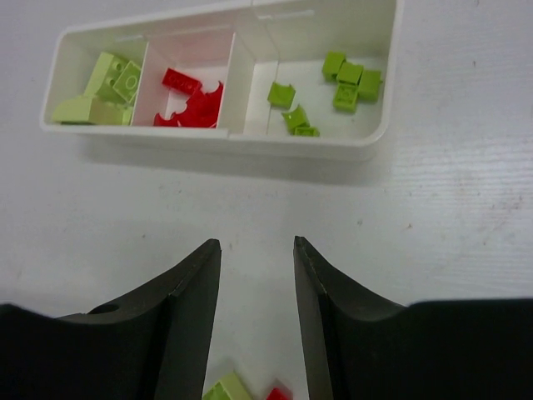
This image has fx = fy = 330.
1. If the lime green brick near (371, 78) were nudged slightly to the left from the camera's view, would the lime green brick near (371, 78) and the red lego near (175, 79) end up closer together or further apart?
closer together
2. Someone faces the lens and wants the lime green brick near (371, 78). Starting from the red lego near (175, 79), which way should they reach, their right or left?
left
